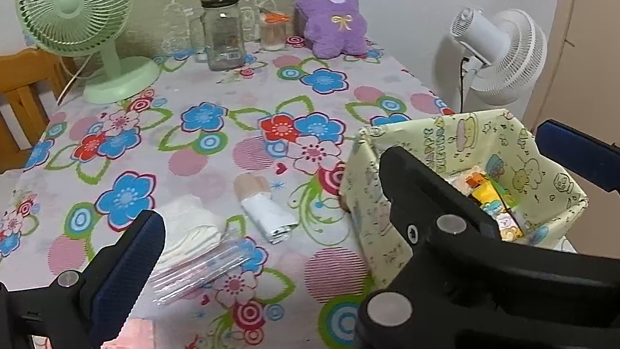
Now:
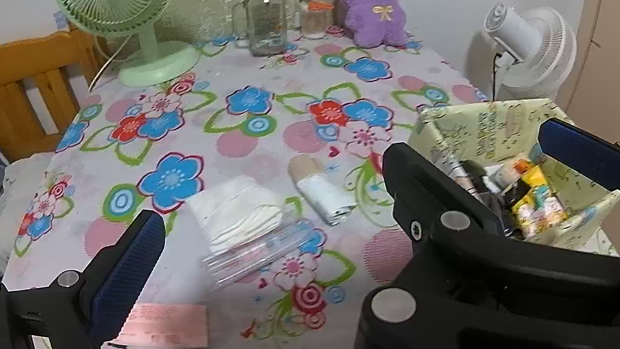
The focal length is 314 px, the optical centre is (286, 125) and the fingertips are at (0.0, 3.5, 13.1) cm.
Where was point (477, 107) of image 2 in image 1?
[422, 122]
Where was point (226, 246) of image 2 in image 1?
[169, 264]
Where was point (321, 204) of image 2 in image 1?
[262, 223]
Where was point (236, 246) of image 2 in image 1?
[178, 264]
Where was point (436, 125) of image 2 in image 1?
[372, 145]
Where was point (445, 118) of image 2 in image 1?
[384, 136]
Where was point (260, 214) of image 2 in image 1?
[199, 234]
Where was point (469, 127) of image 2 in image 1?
[414, 144]
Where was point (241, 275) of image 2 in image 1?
[185, 291]
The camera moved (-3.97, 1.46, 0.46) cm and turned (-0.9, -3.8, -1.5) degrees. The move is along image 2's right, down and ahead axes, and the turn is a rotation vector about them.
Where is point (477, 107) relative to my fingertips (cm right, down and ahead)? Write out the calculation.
Match in image 1: (422, 122)
Lens distortion: too large to triangulate
Depth by eye ≈ 26.5 cm
Right of the camera ≈ 18.5 cm
Down from the camera ≈ -1.8 cm
From the fingertips = (right, down, depth) - fingertips = (18.5, -1.8, 26.5) - (0.0, 3.5, 13.1) = (18.5, -5.3, 13.4) cm
Between the fingers? no
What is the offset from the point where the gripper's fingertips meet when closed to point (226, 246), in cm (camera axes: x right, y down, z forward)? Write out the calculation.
Match in image 1: (169, 264)
Lens distortion: too large to triangulate
Depth by eye ≈ 24.2 cm
Right of the camera ≈ -4.9 cm
Down from the camera ≈ 9.9 cm
From the fingertips = (right, down, depth) - fingertips = (-4.9, 9.9, 24.2) - (0.0, 3.5, 13.1) = (-4.9, 6.4, 11.1) cm
Between the fingers? no
